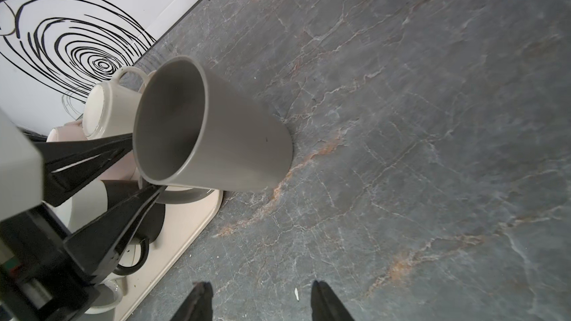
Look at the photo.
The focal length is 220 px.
### Compared with the tall plain grey ceramic mug at (236, 140), which side is the cream mug at (104, 111) on in the image, left or right?
A. right
B. left
B

### right or left: to end up in the horizontal centre of the frame, which way does the shallow beige plastic tray at (191, 230) move?
A. right
B. left
A

### To end up at the shallow beige plastic tray at (191, 230), does the tall plain grey ceramic mug at (236, 140) have to move farther from the camera or closer to it?
A. farther
B. closer
A

